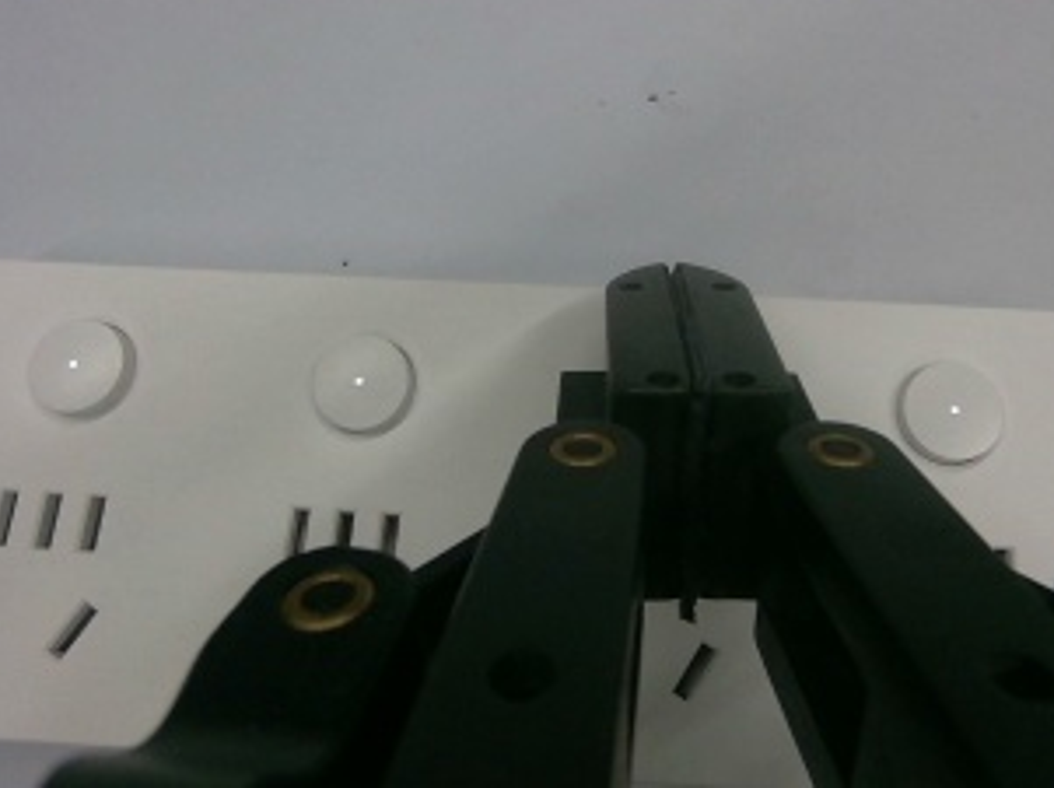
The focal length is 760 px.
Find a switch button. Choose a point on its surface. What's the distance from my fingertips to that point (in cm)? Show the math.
Where the fingertips would meet: at (684, 381), depth ≈ 11.2 cm
Switch button: at (362, 383), depth ≈ 11.1 cm
Ahead = object depth − fingertip depth = 11.1 − 11.2 = -0.1 cm
Right of the fingertips ≈ -4.7 cm
Down from the fingertips ≈ 0.0 cm
Distance = √(ahead² + right² + down²) = √((-0.1)² + (-4.7)² + 0.0²) = 4.7 cm
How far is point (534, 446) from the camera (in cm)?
7.7
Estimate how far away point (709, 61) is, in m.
0.164
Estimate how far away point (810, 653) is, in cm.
7.0
